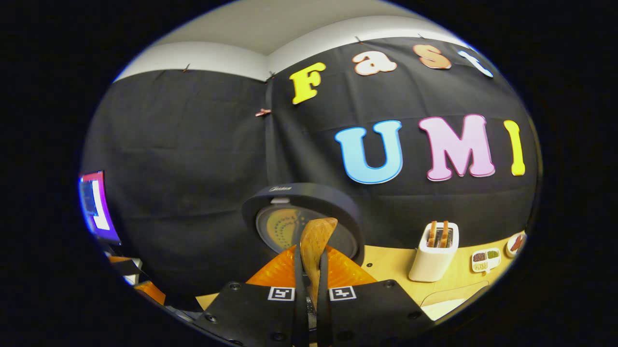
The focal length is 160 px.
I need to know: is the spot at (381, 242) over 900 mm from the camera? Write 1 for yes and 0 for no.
0

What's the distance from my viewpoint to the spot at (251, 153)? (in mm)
Roughly 867 mm

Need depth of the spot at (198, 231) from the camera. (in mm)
Roughly 725 mm

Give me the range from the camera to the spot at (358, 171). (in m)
Roughly 0.702 m

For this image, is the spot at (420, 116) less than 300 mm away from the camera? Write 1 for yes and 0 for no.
0

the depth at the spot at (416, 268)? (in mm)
Roughly 300 mm

